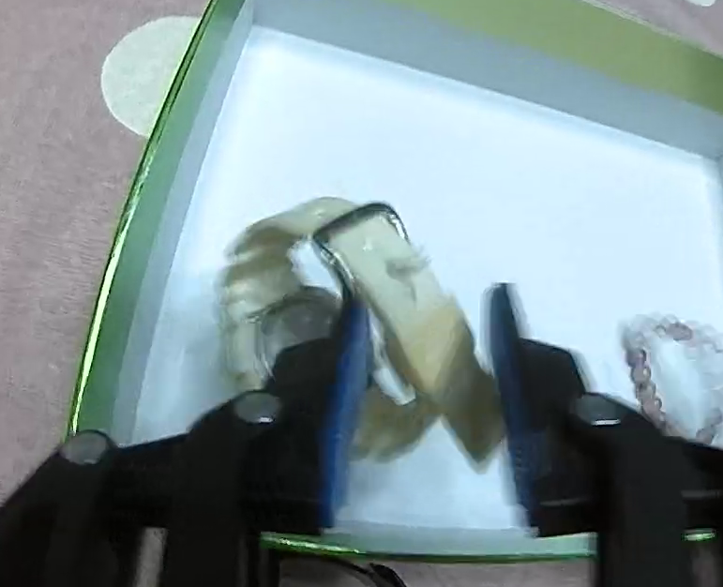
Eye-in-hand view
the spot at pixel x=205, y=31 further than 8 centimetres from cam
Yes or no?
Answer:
Yes.
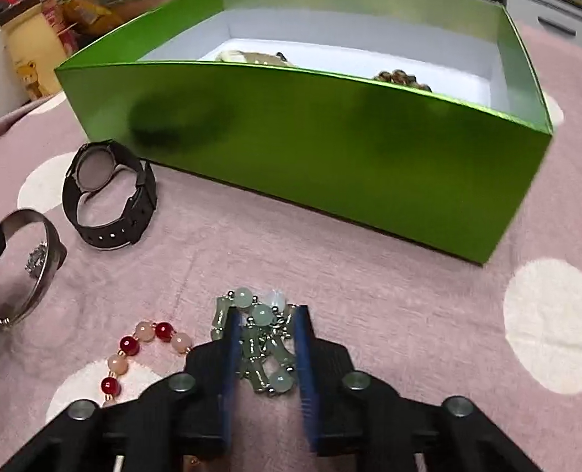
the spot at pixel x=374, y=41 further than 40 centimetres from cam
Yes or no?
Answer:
No.
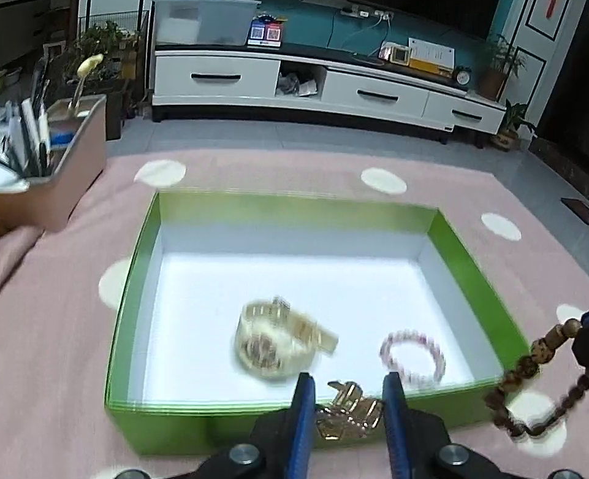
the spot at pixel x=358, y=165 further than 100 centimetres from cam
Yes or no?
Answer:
No.
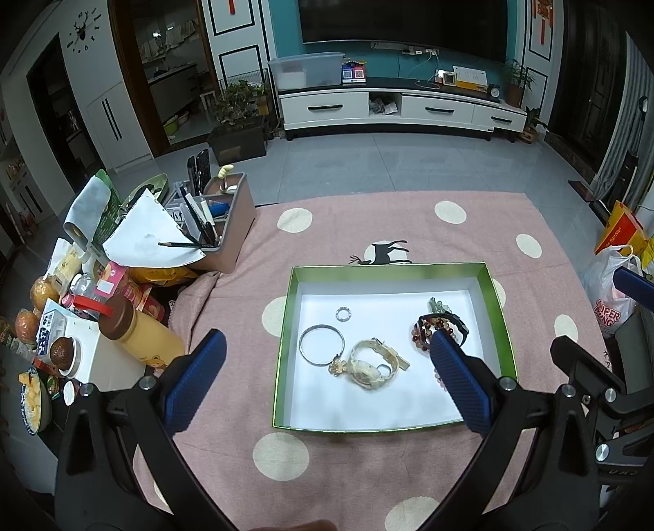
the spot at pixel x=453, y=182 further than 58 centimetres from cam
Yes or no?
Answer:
Yes.
